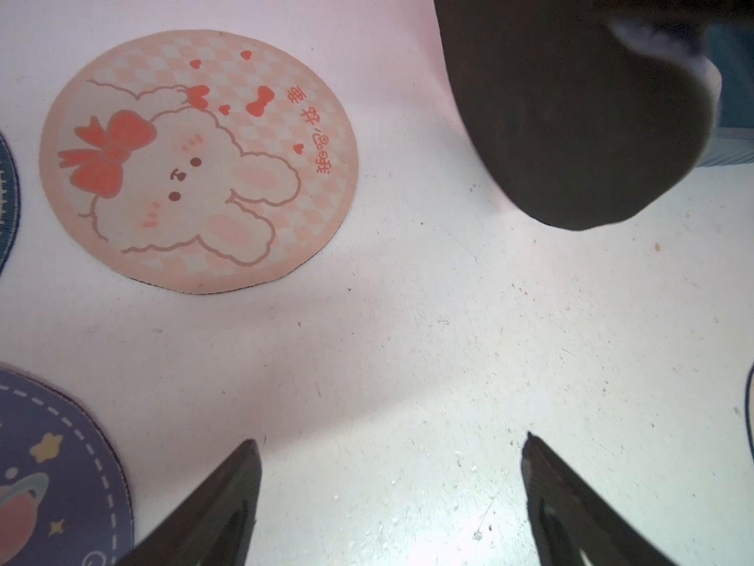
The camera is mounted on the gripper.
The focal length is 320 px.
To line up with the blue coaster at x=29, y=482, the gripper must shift left.
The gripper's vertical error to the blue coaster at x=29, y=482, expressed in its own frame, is 0.049 meters down.
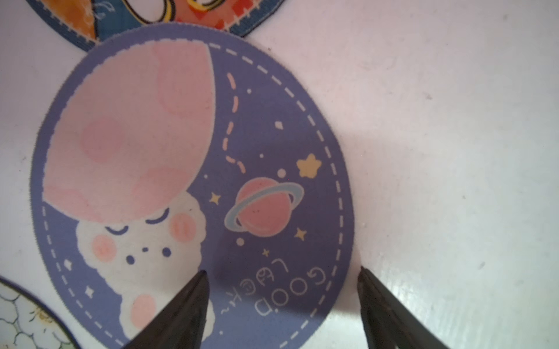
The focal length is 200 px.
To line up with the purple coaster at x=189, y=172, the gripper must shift left.
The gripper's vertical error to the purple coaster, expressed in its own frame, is 0.041 meters up.
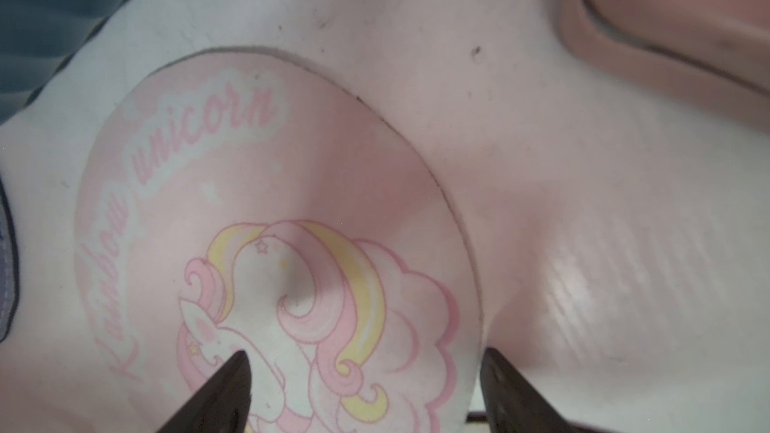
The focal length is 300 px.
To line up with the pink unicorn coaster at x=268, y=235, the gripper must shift left.
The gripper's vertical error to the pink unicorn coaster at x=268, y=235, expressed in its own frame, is 0.026 meters up.
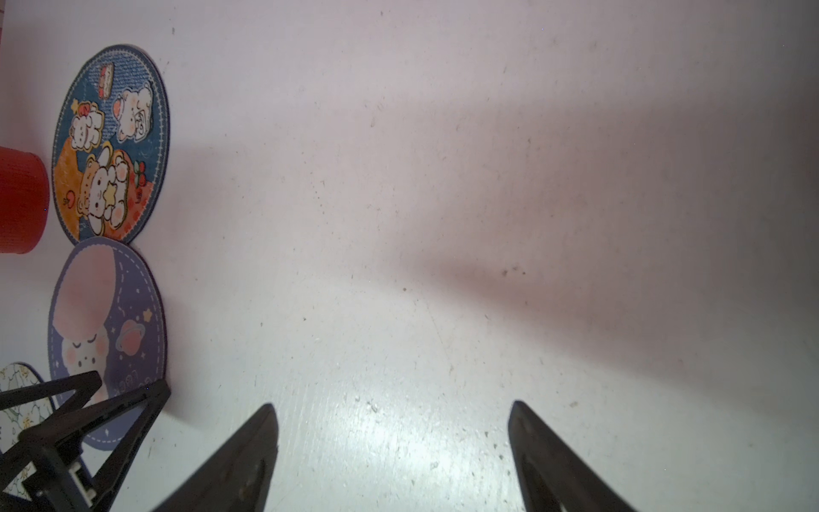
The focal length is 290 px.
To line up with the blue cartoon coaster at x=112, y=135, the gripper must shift left.
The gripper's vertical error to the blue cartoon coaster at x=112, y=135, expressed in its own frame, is 0.062 meters up.
